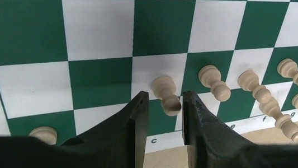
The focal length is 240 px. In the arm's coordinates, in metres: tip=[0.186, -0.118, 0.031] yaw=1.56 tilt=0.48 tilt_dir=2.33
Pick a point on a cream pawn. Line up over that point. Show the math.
Cream pawn: pixel (166, 93)
Spot straight below the gripper: (162, 82)
Error right in the picture ~ 0.001 m
Error up in the picture ~ -0.005 m
Picture right, in the arm's axes = (cos(yaw), sin(yaw)) = (cos(1.56), sin(1.56)) = (0.011, 1.000)
Picture up, in the arm's axes = (-sin(yaw), cos(yaw)) = (-1.000, 0.011)
Move = error right * picture right + error up * picture up = 0.001 * (0.011, 1.000) + (-0.005) * (-1.000, 0.011) = (0.005, 0.001) m
Goal = tip + move = (0.186, -0.118) + (0.005, 0.001) = (0.191, -0.117) m
Length of the move = sqrt(0.005**2 + 0.001**2) = 0.005 m
Lined up to begin with (within 0.02 m)? 0.005 < 0.02, so yes
